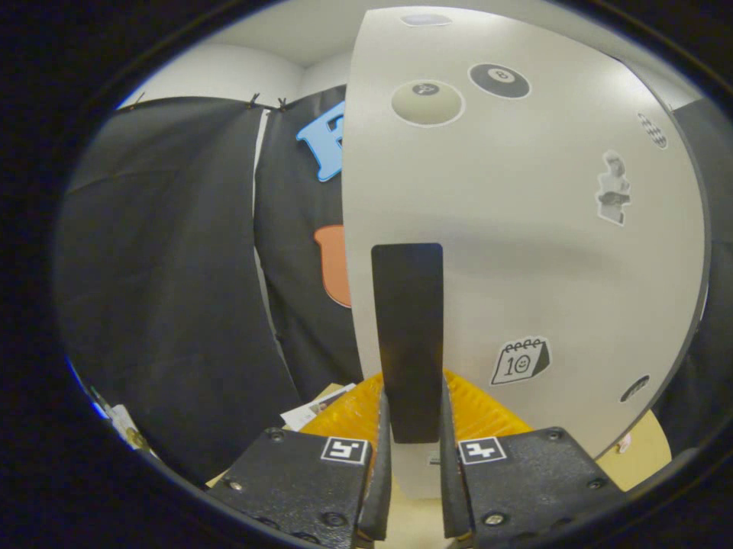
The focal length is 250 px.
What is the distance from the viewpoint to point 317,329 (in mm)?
984

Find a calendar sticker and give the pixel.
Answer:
(521, 360)

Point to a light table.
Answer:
(635, 457)

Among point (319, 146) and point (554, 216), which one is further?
point (319, 146)

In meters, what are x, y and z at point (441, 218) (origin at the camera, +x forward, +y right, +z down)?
(0.144, 0.046, -0.040)

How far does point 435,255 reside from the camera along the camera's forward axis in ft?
0.37

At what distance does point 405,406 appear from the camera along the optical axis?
12.2cm

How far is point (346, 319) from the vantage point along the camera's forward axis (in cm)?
92.8

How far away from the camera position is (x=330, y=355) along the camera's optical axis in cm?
98.5

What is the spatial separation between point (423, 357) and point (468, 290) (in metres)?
0.06

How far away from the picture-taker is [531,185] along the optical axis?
128 mm

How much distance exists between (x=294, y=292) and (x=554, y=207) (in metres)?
0.97

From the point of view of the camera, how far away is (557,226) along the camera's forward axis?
0.422 feet

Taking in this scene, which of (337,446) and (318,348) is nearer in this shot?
(337,446)

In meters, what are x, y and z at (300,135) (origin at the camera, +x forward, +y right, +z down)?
(0.851, -0.314, -0.664)

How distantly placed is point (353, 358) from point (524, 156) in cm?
96.8

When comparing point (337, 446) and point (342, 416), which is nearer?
point (337, 446)

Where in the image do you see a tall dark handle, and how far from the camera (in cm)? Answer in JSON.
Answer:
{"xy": [408, 339], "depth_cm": 11.8}

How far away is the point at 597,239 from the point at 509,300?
0.311ft

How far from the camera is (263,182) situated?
956mm

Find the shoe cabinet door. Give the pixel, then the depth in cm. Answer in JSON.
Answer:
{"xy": [528, 252], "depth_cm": 13.7}
